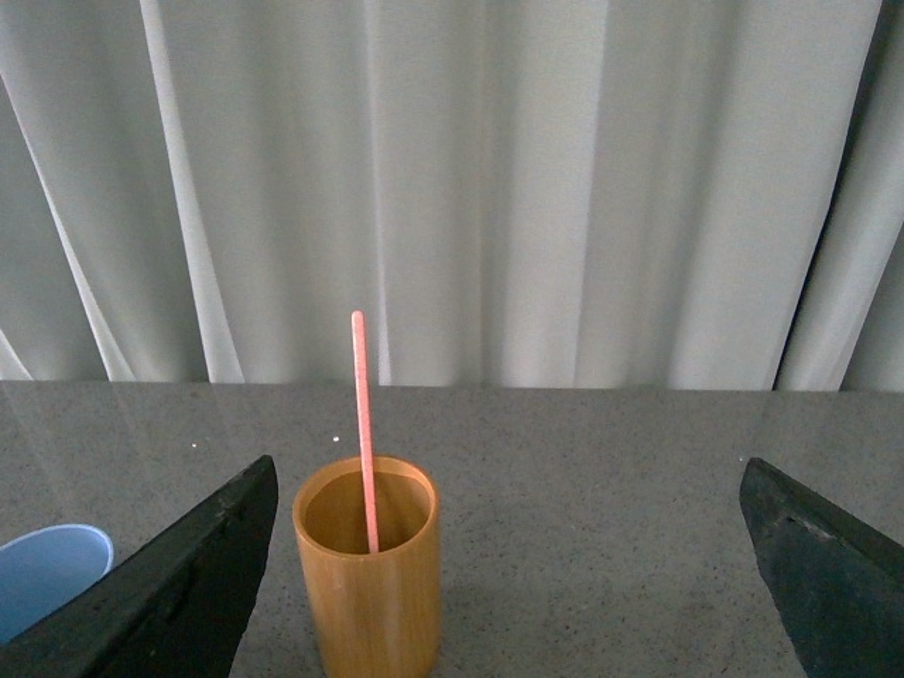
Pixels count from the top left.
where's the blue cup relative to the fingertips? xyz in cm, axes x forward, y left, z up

[22.3, 24.6, -10.6]

